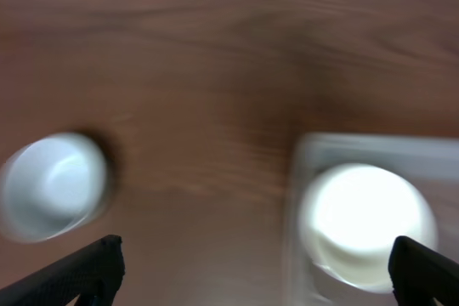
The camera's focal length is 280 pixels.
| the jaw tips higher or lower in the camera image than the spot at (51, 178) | lower |
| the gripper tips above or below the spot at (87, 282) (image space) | above |
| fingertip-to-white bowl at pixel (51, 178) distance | 38.3 cm |
